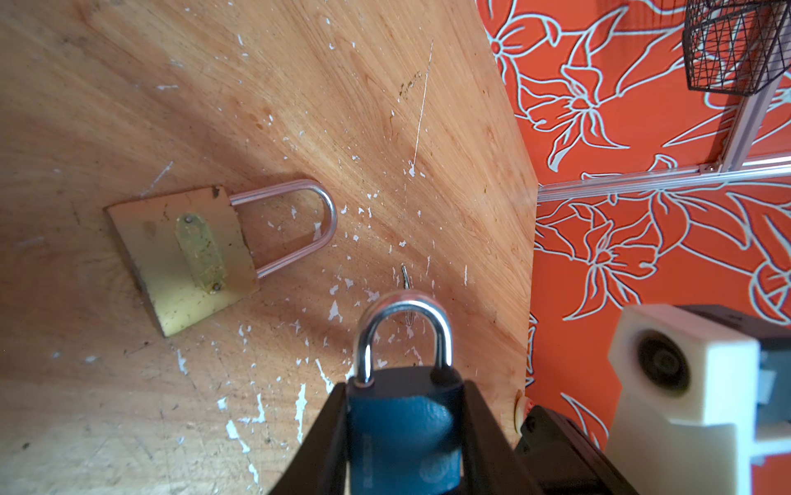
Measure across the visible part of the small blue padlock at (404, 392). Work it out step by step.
True size ≈ 3.5 cm
Opposite edges: (346, 392), (462, 392)
Size in pixels = 462 − 346 = 116 px
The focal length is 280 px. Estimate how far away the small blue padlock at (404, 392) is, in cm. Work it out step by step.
Depth = focal length × true size ÷ size in pixels = 280 × 3.5 ÷ 116 = 8.4 cm
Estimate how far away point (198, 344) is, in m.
0.143
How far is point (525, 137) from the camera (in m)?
0.719
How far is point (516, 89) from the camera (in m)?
0.615
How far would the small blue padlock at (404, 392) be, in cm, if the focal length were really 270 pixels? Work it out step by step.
Depth = focal length × true size ÷ size in pixels = 270 × 3.5 ÷ 116 = 8.1 cm
